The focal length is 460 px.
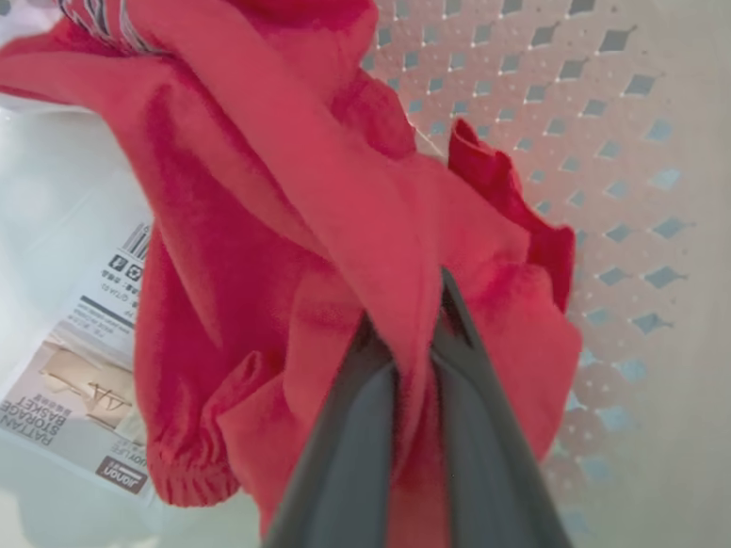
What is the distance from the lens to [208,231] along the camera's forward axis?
130 mm

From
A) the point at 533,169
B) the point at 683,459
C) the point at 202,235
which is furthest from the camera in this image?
the point at 533,169

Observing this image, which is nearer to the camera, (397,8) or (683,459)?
(683,459)

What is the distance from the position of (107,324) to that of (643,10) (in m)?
0.19

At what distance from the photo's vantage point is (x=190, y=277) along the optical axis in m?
0.13

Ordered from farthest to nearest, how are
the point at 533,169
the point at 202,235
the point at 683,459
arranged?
the point at 533,169, the point at 202,235, the point at 683,459

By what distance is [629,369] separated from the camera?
12.2cm

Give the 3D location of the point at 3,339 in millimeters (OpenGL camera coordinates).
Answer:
(-121, -22, -162)

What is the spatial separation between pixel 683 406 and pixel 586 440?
2.8 cm

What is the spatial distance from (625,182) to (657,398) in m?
0.06

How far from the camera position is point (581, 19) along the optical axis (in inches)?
4.34

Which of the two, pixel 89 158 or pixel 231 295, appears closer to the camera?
pixel 231 295

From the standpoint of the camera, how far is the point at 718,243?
10.8 cm

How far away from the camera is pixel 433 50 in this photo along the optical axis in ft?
0.48

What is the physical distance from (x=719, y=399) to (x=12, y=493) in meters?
0.21

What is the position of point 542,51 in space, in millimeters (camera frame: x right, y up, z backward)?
(50, 63, -124)

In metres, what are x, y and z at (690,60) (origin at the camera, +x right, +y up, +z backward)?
(0.076, 0.050, -0.100)

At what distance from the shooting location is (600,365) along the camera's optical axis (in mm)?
130

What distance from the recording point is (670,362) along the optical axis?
0.371 feet

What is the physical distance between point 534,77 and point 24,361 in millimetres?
190

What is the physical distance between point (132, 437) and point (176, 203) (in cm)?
9.3

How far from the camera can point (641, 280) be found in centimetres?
12.6

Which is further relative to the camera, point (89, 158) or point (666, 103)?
point (89, 158)
